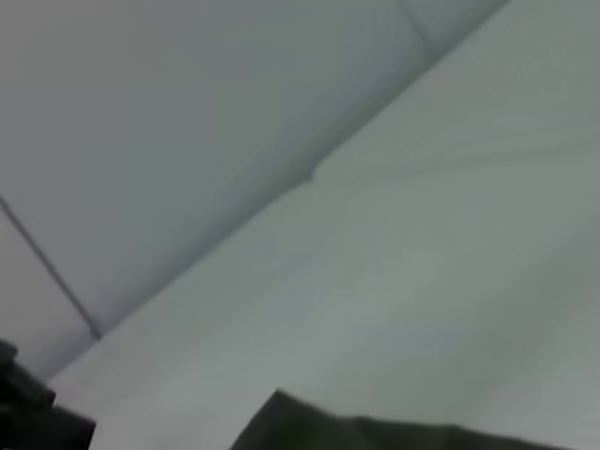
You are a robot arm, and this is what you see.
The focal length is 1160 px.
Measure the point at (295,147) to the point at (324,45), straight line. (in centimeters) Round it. 9 cm
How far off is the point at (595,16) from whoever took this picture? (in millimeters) 868 mm
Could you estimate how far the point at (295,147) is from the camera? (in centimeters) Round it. 97 cm
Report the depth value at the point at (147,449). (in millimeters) 629 mm
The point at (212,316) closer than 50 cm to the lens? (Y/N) N
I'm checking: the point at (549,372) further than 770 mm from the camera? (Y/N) N
